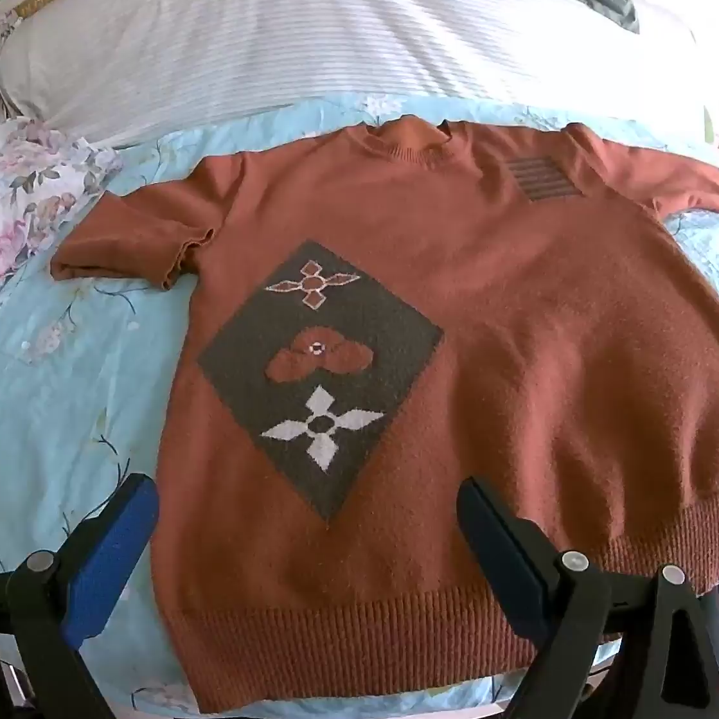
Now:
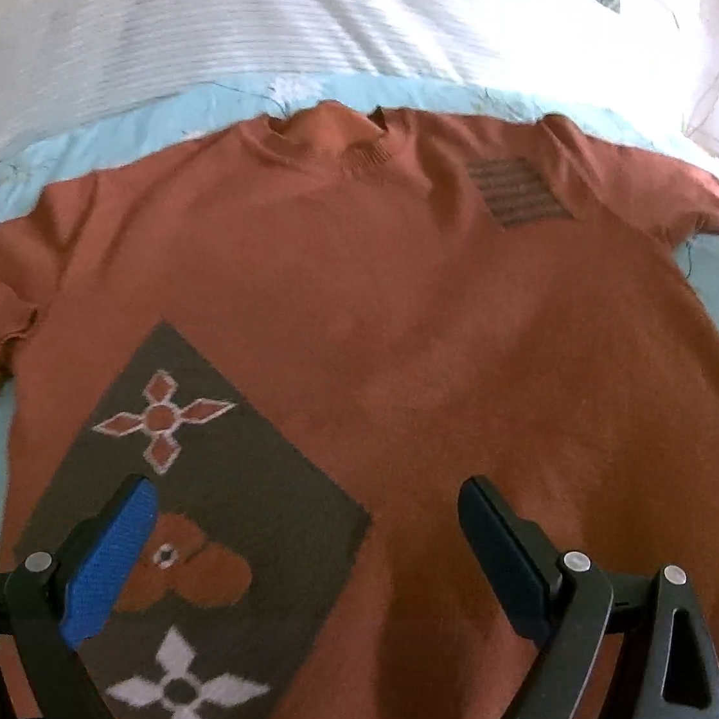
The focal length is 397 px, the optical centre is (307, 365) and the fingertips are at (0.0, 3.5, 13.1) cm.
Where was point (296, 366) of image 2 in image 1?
[397, 261]
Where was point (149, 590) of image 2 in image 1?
[305, 367]
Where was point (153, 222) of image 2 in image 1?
[293, 186]
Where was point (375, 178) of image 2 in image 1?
[443, 169]
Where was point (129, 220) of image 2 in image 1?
[273, 185]
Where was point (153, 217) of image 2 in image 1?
[292, 183]
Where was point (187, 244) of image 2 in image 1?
[318, 200]
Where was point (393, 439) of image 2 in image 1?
[455, 299]
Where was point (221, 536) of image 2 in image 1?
[354, 337]
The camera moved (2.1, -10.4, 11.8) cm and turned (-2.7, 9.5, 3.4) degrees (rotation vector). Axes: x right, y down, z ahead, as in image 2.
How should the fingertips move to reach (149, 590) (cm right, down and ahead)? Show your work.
Same point in image 1: (305, 367)
Lens distortion: too large to triangulate
Estimated depth ≈ 13.8 cm
Right of the camera ≈ -6.6 cm
Down from the camera ≈ 9.4 cm
From the fingertips = (right, down, depth) − fingertips = (-6.6, 9.4, 13.8) − (0.0, 3.5, 13.1) = (-6.6, 5.9, 0.7) cm
If I closed now, would that point be between the fingertips? no
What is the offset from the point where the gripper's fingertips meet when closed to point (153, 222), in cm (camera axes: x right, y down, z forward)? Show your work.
Same point in image 1: (293, 186)
Lens distortion: too large to triangulate
Estimated depth ≈ 26.8 cm
Right of the camera ≈ -11.5 cm
Down from the camera ≈ -10.7 cm
From the fingertips = (right, down, depth) − fingertips = (-11.5, -10.7, 26.8) − (0.0, 3.5, 13.1) = (-11.5, -14.2, 13.7) cm
If I closed now, would that point be between the fingertips? no
